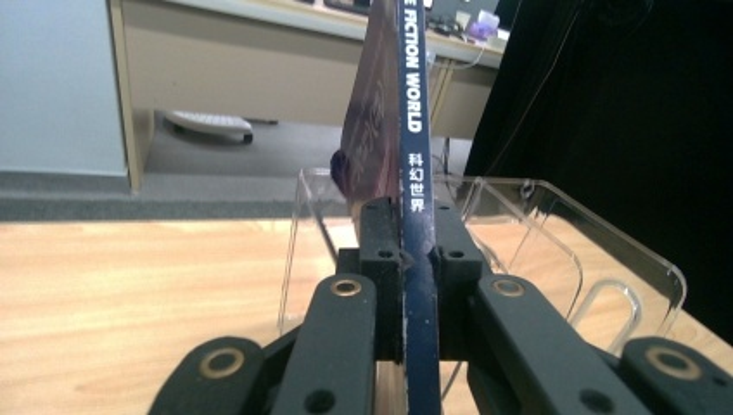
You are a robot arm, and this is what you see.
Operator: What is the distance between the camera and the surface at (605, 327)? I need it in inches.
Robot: 11.8
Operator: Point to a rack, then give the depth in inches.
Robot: (552, 234), 13.0 inches
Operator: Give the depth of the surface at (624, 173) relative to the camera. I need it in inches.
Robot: 48.9
